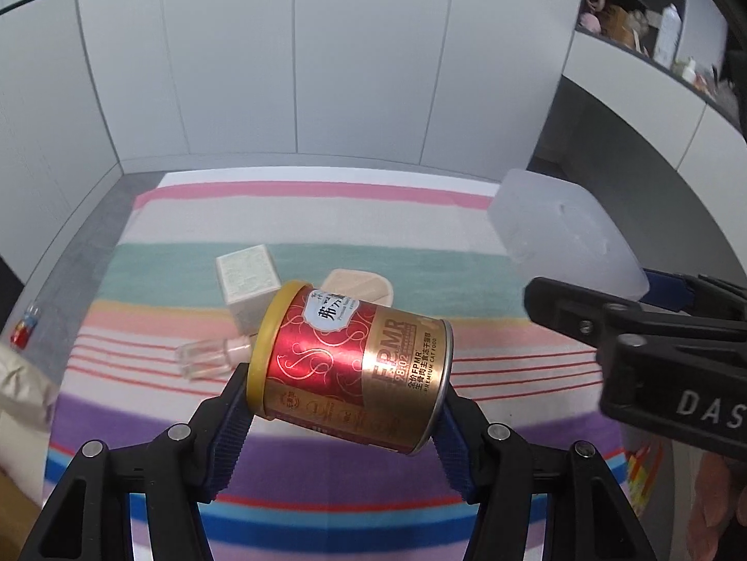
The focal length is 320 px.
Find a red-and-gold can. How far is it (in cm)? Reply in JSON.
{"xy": [345, 367], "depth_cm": 9.4}
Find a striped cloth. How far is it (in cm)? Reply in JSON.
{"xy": [319, 521], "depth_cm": 17.6}
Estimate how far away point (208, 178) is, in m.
0.401
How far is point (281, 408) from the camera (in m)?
0.099
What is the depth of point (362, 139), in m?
1.065
